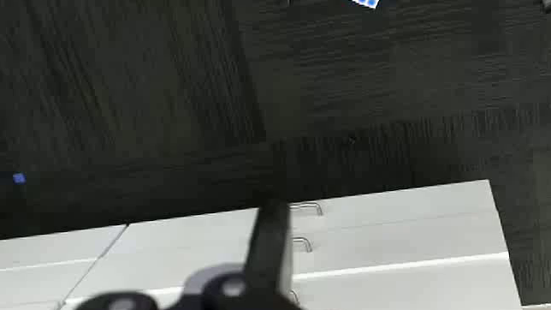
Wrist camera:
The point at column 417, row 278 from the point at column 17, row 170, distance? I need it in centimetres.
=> 105.3 centimetres
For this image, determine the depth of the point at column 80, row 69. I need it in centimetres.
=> 144.4 centimetres
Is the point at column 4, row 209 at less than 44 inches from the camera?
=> No
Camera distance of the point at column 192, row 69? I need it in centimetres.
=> 139.4 centimetres
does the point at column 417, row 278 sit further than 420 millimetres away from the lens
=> Yes
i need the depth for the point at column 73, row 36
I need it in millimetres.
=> 1415 millimetres
